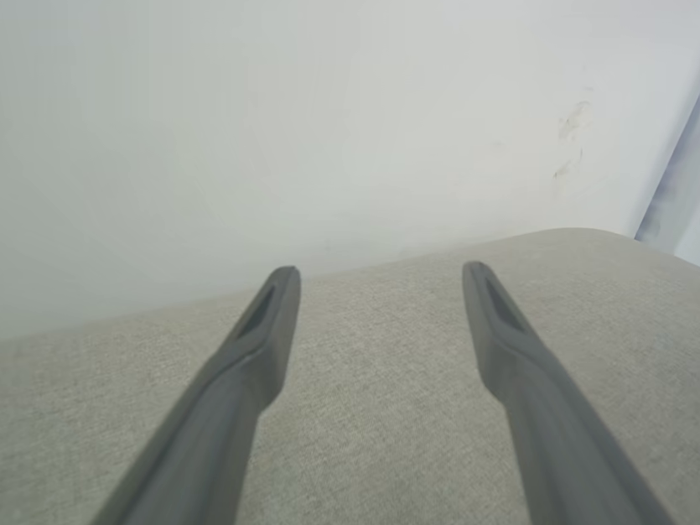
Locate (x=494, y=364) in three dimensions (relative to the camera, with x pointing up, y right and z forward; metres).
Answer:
(-0.020, 0.029, 0.081)

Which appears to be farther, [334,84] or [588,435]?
[334,84]

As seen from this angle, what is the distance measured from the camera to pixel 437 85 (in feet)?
1.564

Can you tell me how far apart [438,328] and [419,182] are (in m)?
0.304

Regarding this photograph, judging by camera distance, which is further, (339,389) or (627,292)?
(627,292)

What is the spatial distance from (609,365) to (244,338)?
247mm

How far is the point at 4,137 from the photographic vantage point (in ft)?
1.023

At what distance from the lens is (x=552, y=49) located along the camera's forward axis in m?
0.539

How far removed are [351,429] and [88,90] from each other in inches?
12.28

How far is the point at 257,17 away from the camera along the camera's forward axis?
354 millimetres

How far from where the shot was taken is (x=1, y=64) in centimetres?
29.3

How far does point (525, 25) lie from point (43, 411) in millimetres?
601

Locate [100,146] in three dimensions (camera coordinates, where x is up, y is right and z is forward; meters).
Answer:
(0.092, -0.195, 0.343)

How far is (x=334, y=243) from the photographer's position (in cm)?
49.9

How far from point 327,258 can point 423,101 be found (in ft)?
0.720

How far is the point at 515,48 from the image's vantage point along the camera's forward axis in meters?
0.507

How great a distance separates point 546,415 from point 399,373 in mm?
165

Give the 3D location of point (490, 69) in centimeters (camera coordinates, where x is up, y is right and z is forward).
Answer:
(25.0, 18.0, 50.3)

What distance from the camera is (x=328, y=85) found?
413 mm

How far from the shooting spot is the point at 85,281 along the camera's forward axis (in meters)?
0.382

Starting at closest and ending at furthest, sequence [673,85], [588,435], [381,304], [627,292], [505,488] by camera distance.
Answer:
[588,435] → [505,488] → [381,304] → [627,292] → [673,85]

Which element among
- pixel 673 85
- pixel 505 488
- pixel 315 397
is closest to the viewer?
pixel 505 488

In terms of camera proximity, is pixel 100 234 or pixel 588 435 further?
pixel 100 234
